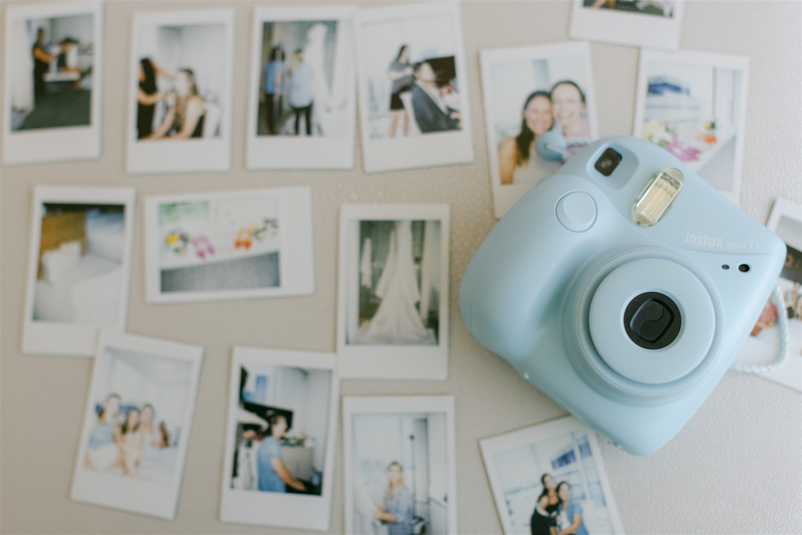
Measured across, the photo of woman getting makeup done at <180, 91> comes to 5.3 centimetres.
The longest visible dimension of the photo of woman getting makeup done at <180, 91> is 8.4 centimetres.
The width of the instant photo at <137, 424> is 5.3 centimetres.
